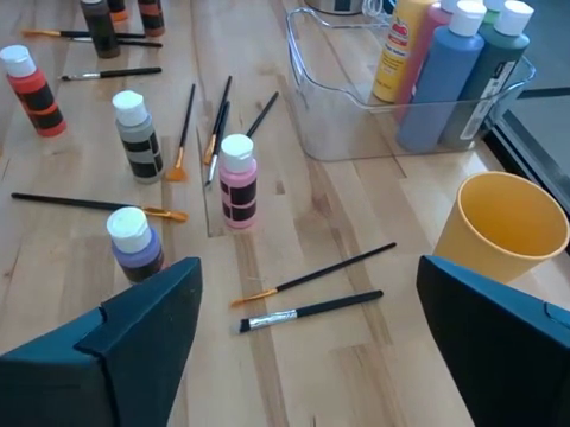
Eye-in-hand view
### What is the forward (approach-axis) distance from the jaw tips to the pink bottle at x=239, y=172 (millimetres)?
222 mm

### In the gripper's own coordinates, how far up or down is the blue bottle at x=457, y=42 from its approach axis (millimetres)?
Up by 78 mm

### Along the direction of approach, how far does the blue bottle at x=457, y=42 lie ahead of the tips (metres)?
0.303 m

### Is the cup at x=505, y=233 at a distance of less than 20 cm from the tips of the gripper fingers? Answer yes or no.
No

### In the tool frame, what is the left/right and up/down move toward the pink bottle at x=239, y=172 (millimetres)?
Left by 48 mm; down by 29 mm

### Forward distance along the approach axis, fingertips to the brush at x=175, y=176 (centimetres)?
31.3 cm

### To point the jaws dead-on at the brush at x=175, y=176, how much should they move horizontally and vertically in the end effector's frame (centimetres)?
Left by 12.9 cm; down by 5.7 cm

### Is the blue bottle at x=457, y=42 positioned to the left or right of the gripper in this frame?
Right

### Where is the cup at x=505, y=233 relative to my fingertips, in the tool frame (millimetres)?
Right by 182 mm; down by 79 mm; forward by 209 mm

